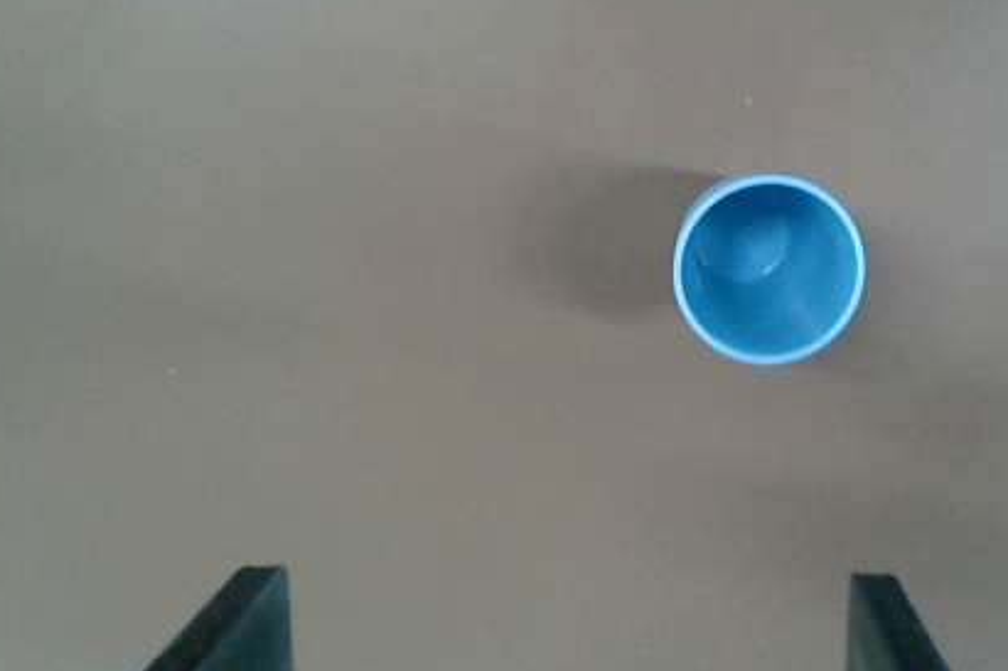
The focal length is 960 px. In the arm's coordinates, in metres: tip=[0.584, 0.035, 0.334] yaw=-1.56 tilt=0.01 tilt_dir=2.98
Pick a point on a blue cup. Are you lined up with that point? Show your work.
Blue cup: at (768, 256)
Where the gripper would land: (614, 281)
Offset right in the picture ≈ 0.079 m
Offset up in the picture ≈ 0.012 m
Picture right, in the arm's axes = (cos(yaw), sin(yaw)) = (cos(-1.56), sin(-1.56)) = (0.011, -1.000)
Picture up, in the arm's axes = (-sin(yaw), cos(yaw)) = (1.000, 0.011)
Move = offset right · picture right + offset up · picture up = 0.079 · (0.011, -1.000) + 0.012 · (1.000, 0.011) = (0.013, -0.079) m
Target = tip + move = (0.584, 0.035) + (0.013, -0.079) = (0.597, -0.044) m
Distance to move = √(0.013² + (-0.079)²) = 0.080 m
Lined up (within 0.02 m)? 0.080 ≥ 0.02, so no
